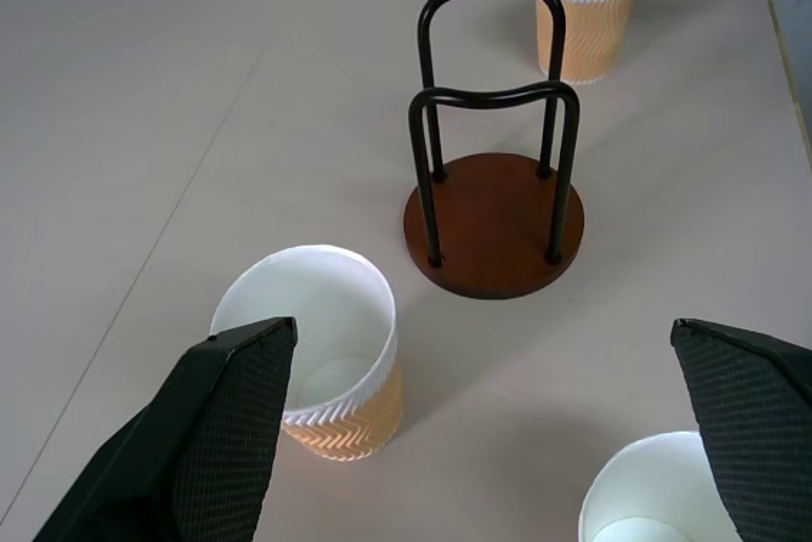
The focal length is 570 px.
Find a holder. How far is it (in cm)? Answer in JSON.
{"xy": [497, 201], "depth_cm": 33.4}
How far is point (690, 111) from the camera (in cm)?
35.7
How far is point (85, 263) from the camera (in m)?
0.35
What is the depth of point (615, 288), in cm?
30.3
